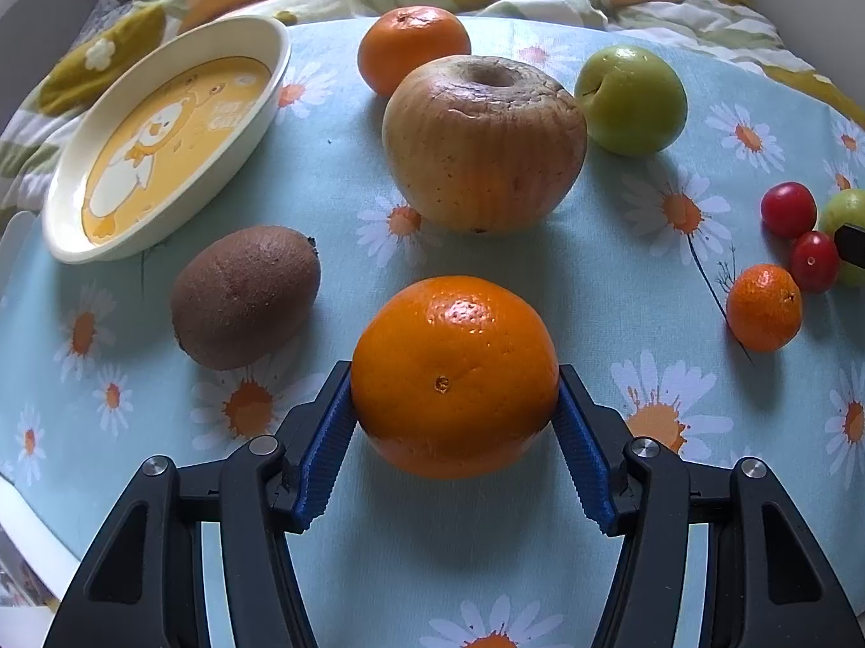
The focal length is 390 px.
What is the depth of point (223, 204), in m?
0.174
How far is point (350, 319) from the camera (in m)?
0.146
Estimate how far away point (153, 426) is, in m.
0.126
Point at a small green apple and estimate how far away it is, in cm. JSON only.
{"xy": [630, 95], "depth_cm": 14.2}
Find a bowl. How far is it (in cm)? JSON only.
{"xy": [173, 129], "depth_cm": 19.6}
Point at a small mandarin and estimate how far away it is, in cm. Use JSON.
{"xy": [457, 362], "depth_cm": 9.0}
